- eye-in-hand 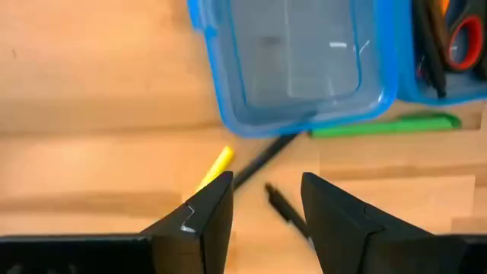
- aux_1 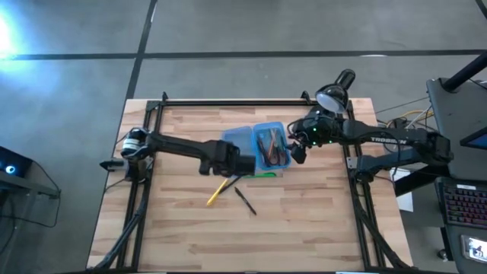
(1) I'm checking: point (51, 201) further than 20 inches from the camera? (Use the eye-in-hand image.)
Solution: Nope
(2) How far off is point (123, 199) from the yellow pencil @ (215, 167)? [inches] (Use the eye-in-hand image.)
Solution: Approx. 3.7 inches
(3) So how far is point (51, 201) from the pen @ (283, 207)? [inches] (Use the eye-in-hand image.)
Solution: Approx. 8.8 inches
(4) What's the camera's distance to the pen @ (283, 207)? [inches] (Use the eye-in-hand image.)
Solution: Approx. 9.9 inches
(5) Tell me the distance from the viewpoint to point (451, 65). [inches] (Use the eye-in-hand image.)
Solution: Approx. 8.4 inches
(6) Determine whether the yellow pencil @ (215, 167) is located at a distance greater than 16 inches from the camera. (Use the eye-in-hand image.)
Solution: Nope
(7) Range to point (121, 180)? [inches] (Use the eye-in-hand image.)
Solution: Approx. 9.2 inches
